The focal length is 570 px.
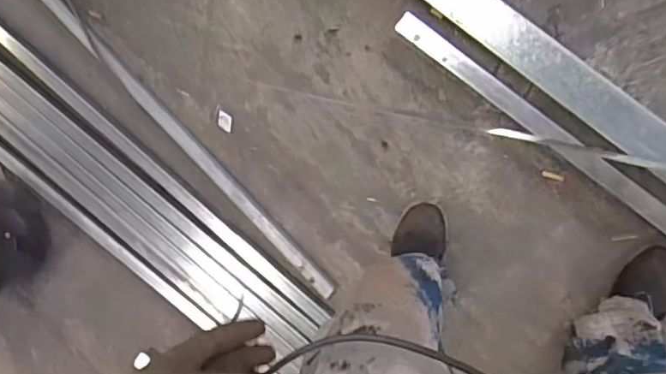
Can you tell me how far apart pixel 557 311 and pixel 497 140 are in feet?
1.13

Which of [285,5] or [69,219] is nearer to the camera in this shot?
[285,5]

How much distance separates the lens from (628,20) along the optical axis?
0.95 m

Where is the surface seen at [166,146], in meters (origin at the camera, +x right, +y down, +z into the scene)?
(-0.354, -0.089, 1.228)

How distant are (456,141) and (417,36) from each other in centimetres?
21.4

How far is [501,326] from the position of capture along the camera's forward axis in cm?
110.6

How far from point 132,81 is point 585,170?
934mm

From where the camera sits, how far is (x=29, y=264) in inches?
54.38

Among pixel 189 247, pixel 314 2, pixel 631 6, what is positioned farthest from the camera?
pixel 189 247

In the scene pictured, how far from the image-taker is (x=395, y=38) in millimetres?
1065

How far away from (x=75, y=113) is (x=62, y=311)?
46.2 centimetres

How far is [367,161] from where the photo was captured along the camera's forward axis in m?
1.13

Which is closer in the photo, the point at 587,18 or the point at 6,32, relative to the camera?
the point at 587,18

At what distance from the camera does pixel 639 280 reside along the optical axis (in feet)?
3.31

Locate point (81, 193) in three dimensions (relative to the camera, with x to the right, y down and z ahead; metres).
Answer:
(-0.556, 0.012, 1.294)

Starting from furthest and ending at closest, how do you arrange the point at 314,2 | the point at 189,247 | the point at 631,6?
the point at 189,247
the point at 314,2
the point at 631,6

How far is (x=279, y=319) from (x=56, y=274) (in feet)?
1.85

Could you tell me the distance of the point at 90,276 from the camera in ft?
4.38

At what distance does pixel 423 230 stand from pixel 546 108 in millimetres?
318

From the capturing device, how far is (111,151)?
1271 millimetres

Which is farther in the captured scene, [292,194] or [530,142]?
[292,194]

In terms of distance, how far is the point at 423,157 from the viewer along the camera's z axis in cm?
109.9

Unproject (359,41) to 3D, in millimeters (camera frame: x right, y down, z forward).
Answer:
(53, -286, 1088)
